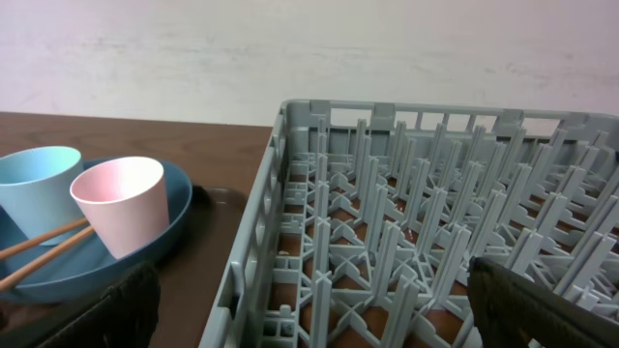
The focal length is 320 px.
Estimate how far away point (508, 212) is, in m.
0.357
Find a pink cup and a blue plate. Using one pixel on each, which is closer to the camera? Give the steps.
Pink cup: pixel (119, 211), depth: about 25.9 cm
Blue plate: pixel (84, 259), depth: about 30.7 cm
Depths: 25.9 < 30.7
Closer to the camera: pink cup
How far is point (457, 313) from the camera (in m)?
0.270
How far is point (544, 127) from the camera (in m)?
0.487
